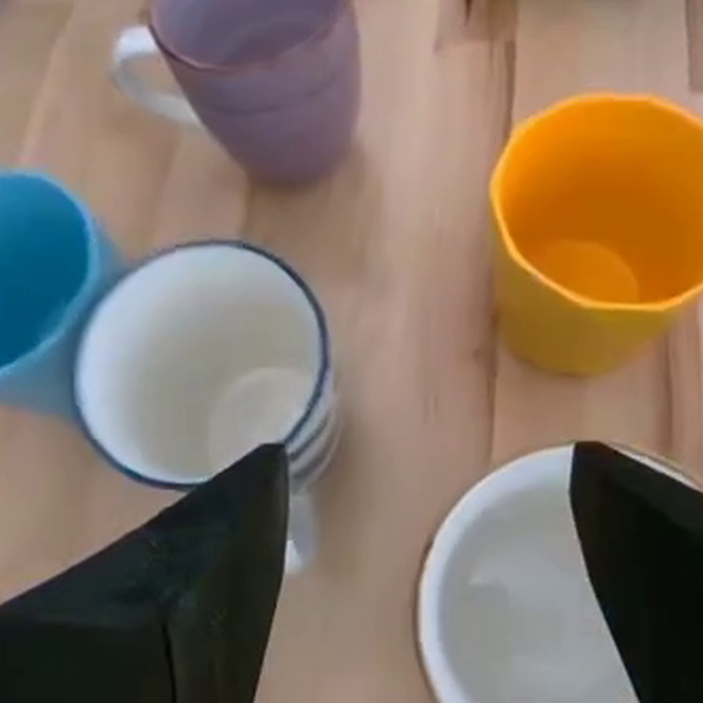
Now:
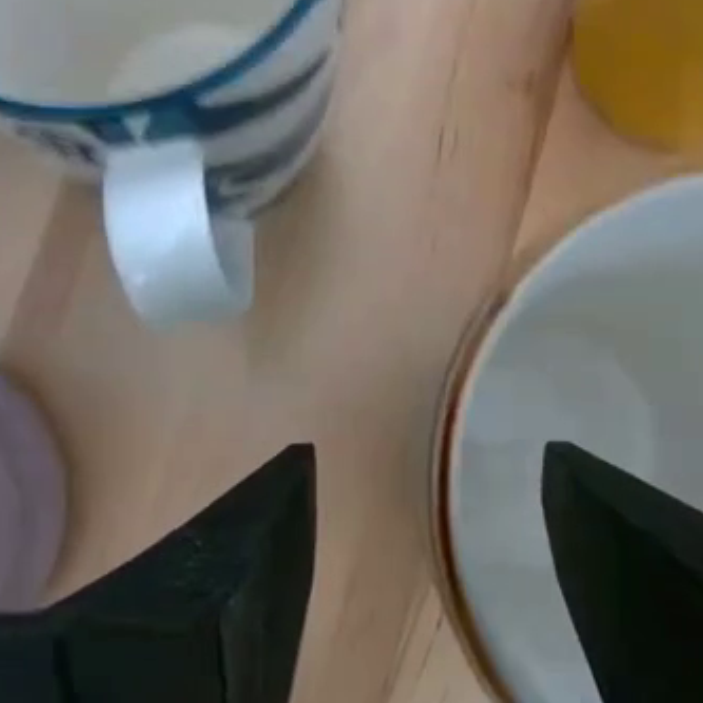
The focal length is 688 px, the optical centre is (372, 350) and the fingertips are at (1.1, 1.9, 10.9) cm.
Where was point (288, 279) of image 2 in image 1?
[342, 519]
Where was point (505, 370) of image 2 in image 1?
[498, 559]
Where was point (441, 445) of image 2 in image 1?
[413, 595]
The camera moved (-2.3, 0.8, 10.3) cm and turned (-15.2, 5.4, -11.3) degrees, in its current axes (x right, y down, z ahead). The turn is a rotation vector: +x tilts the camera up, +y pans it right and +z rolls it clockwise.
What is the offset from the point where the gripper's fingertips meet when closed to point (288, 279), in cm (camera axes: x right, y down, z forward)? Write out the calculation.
Match in image 1: (342, 519)
Lens distortion: small
Corrected for the turn = (342, 519) rotated by (15.2, -5.4, 11.3) degrees = (264, 320)
Parallax in y = 320 - 279 = 41 px
Pixels from centre = 320 - 350 = -30 px
Depth = (focal length * move down - pixels from centre * move ahead) / parallax = (688 * 0.8 - (-30) * 10.3) / 41 = (550.4 - (-309)) / 41 = 859.4 / 41 = 21.0 cm
Right of the camera = (x - centre x) * depth / focal length = (288 - 372) * 21.0 / 688 = -2.6 cm
Down from the camera = (y - centre y) * depth / focal length = (279 - 350) * 21.0 / 688 = -2.2 cm
From the fingertips = (right, down, depth) - fingertips = (-2.6, -2.2, 21.0) - (1.1, 1.9, 10.9) = (-3.7, -4.1, 10.1) cm
Between the fingers? no
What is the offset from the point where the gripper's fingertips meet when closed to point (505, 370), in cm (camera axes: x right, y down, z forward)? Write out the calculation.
Match in image 1: (498, 559)
Lens distortion: small
Corrected for the turn = (498, 559) rotated by (15.2, -5.4, 11.3) degrees = (404, 383)
Parallax in x = 404 - 505 = -101 px
Pixels from centre = 404 - 372 = 32 px
Depth = (focal length * move right - pixels from centre * move ahead) / parallax = (688 * (-2.3) - 32 * 10.3) / (-101) = (-1582.4 - 329.6) / (-101) = -1912 / (-101) = 18.9 cm
Right of the camera = (x - centre x) * depth / focal length = (505 - 372) * 18.9 / 688 = 3.7 cm
Down from the camera = (y - centre y) * depth / focal length = (370 - 350) * 18.9 / 688 = 0.5 cm
From the fingertips = (right, down, depth) - fingertips = (3.7, 0.5, 18.9) - (1.1, 1.9, 10.9) = (2.6, -1.4, 8.0) cm
Between the fingers? no
